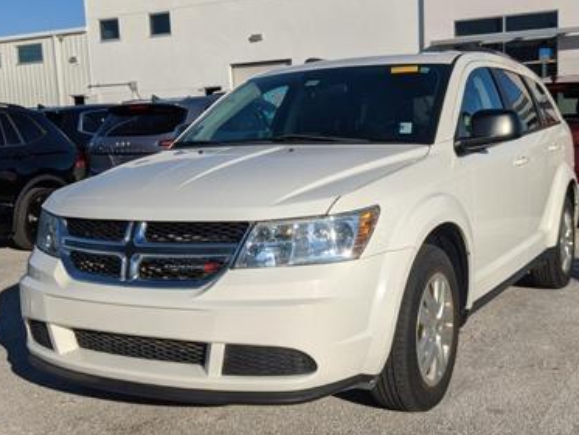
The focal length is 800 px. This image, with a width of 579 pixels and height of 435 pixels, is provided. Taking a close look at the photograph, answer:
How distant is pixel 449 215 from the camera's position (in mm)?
3842

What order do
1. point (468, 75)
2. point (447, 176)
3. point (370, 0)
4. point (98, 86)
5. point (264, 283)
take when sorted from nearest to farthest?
1. point (264, 283)
2. point (447, 176)
3. point (468, 75)
4. point (370, 0)
5. point (98, 86)

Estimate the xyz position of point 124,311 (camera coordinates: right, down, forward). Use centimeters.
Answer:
(-68, 39, 330)

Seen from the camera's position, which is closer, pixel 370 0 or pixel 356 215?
pixel 356 215

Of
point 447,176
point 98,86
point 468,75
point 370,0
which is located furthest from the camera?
point 98,86

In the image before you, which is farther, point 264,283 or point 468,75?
point 468,75

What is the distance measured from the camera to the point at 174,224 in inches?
131

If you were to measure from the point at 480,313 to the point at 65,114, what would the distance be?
9363 millimetres

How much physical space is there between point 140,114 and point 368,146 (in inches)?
232

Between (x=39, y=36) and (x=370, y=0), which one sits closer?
(x=370, y=0)

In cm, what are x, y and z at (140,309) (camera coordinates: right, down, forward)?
(-61, 38, 326)

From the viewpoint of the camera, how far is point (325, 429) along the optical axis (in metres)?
3.62

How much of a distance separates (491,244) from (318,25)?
26.6m

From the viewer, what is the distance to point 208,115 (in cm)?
524

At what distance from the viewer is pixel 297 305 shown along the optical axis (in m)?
3.10

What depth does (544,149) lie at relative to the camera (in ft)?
18.3

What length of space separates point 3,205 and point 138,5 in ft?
90.0

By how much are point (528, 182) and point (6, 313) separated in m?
3.76

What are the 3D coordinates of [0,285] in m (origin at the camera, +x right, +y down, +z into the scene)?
(-2.46, 0.58, 6.82)

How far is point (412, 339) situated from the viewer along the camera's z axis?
3458 millimetres

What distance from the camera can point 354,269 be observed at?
3199 mm

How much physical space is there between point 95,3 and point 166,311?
34170 millimetres

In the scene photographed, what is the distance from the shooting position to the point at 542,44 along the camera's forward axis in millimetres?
26890
